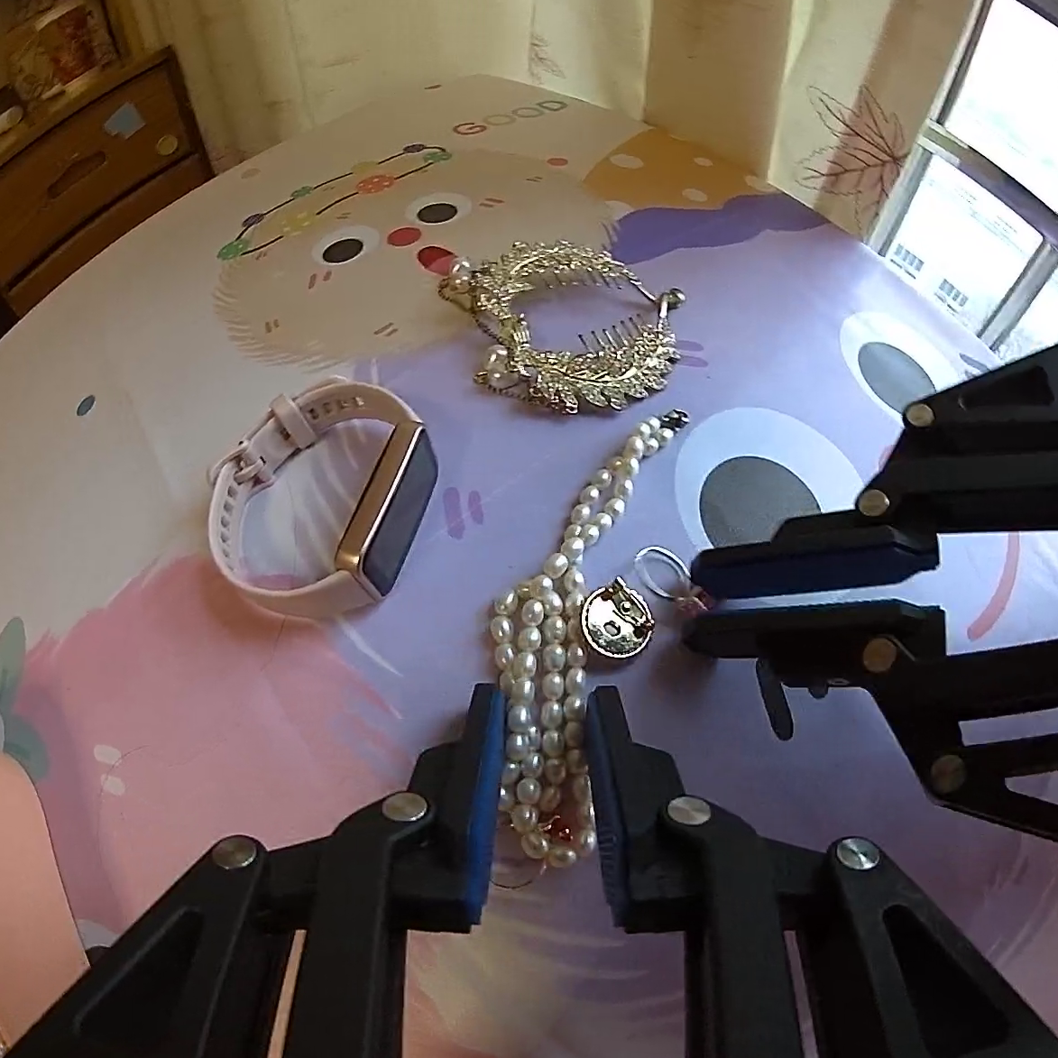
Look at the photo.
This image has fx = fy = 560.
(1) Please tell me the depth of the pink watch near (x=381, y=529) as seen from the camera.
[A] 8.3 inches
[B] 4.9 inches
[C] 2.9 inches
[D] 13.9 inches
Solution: [B] 4.9 inches
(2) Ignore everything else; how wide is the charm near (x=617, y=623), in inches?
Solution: 0.7 inches.
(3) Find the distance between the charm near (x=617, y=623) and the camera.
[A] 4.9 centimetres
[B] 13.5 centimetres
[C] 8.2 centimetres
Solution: [B] 13.5 centimetres
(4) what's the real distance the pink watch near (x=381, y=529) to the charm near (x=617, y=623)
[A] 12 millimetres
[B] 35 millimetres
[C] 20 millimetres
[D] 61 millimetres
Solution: [D] 61 millimetres
